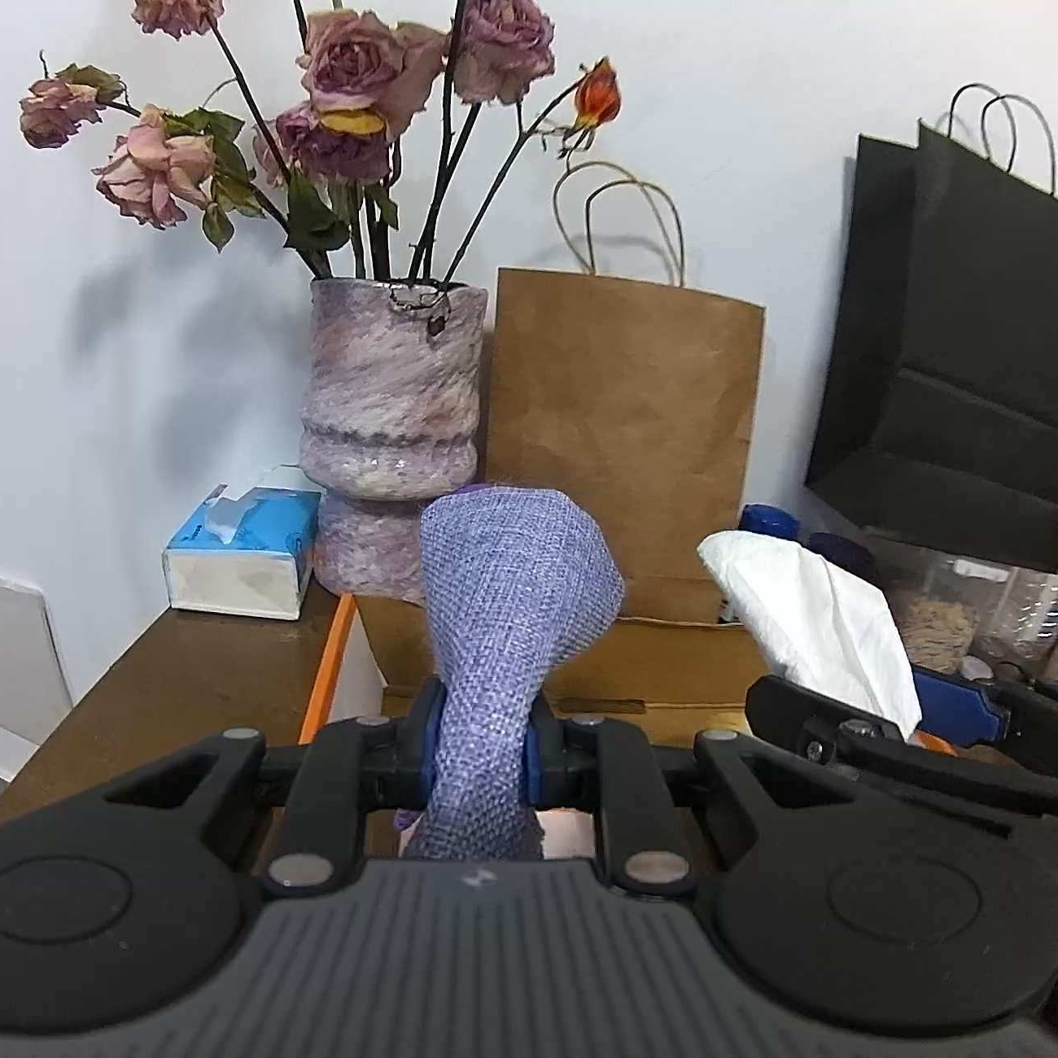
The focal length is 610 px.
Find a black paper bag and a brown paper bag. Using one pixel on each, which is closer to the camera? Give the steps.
Black paper bag: pixel (975, 339), depth ≈ 32.6 cm
Brown paper bag: pixel (622, 387), depth ≈ 41.6 cm
Compare the depths: 32.6 < 41.6
Closer to the camera: black paper bag
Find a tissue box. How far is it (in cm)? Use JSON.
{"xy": [256, 574], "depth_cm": 41.0}
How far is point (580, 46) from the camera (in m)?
0.367
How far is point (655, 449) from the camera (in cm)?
42.3
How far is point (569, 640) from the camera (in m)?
0.153
